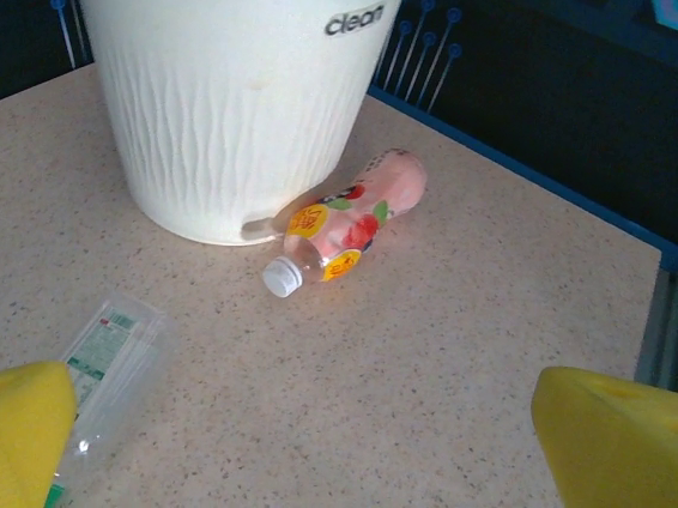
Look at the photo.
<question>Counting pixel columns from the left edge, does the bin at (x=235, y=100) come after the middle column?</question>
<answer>no</answer>
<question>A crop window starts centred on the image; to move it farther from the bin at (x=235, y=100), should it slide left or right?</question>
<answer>right</answer>
